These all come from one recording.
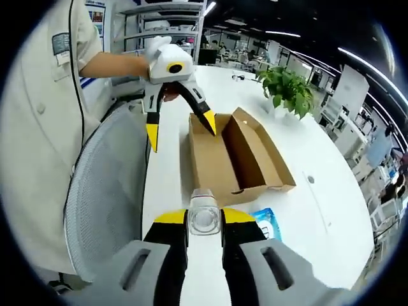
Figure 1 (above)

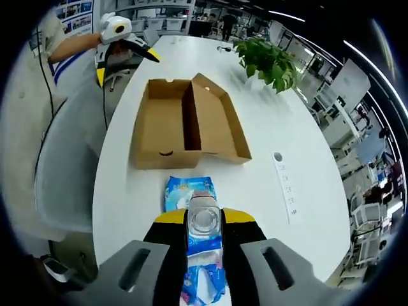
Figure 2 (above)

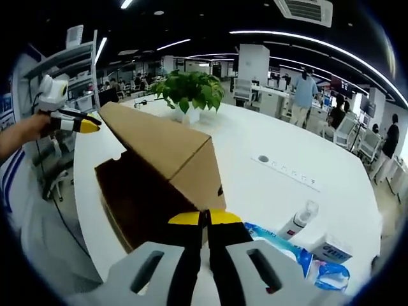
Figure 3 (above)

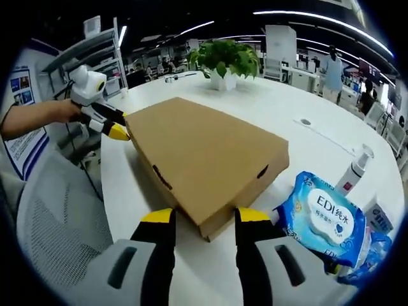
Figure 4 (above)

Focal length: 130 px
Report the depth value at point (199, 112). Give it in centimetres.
23.7 centimetres.
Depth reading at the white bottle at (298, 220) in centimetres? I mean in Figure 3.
16.4 centimetres.
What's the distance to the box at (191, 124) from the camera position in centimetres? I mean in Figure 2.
37.8 centimetres.
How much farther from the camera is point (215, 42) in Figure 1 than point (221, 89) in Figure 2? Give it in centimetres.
392.6 centimetres.
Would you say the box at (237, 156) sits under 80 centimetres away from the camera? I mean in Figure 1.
Yes.
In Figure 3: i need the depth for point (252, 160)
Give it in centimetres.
45.6 centimetres.
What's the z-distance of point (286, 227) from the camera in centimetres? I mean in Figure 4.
11.8 centimetres.
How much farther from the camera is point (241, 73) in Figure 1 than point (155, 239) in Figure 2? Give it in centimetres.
133.2 centimetres.
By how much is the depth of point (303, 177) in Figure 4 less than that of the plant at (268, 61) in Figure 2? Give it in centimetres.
30.5 centimetres.
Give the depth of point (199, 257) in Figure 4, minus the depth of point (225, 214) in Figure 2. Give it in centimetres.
4.1 centimetres.
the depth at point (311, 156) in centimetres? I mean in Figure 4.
24.7 centimetres.
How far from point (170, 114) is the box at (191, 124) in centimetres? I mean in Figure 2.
11.0 centimetres.
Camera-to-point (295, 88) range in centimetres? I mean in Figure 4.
72.4 centimetres.
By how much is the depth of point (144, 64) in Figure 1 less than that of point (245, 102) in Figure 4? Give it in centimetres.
27.3 centimetres.
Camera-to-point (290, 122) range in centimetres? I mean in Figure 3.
231.0 centimetres.
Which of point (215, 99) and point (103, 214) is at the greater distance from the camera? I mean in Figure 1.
Point (215, 99).
